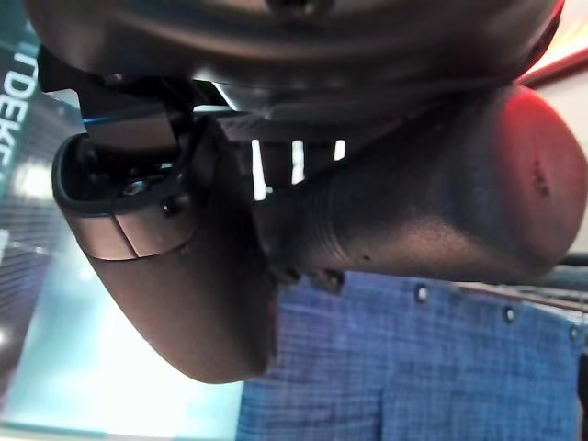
Along the viewing direction, how far away is pixel column 226, row 243? A rough figure will do.
=> 66 mm.
Along the viewing direction, how far away is pixel column 114, row 275? A rough figure will do.
=> 61 mm.
Along the viewing direction, how far away is pixel column 322, row 246? A rough figure will do.
=> 72 mm.
